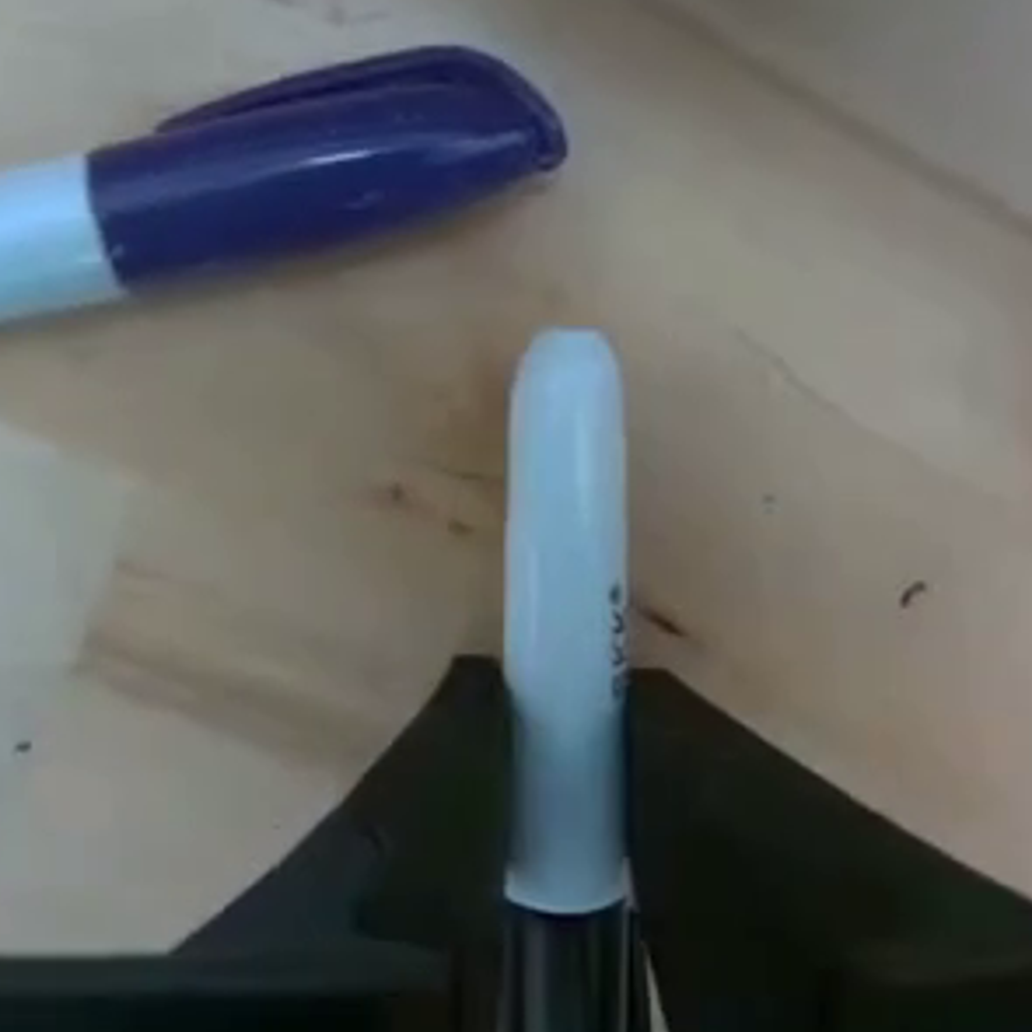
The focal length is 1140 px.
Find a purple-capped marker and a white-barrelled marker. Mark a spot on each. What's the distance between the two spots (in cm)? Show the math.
Purple-capped marker: pixel (29, 211), depth ≈ 8.7 cm
White-barrelled marker: pixel (561, 578), depth ≈ 9.0 cm
Offset in the image plane ≈ 5.0 cm
Depth offset = 9.0 - 8.7 = 0.3 cm
Straight-line distance = √(offset in the image plane² + depth offset²) = √(5.0² + 0.3²) = 5.0 cm
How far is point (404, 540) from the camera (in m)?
0.098
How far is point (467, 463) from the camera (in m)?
0.097
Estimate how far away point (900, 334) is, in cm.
9.7
